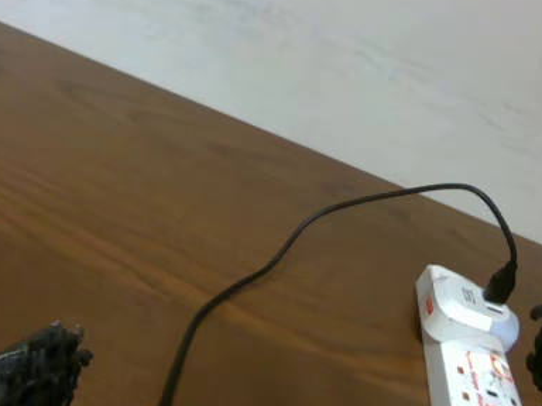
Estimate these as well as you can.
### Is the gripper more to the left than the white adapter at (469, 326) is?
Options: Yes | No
Yes

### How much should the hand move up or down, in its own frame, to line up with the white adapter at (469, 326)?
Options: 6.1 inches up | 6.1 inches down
6.1 inches down

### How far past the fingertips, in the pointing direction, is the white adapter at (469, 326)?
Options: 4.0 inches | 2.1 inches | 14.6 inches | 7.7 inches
7.7 inches

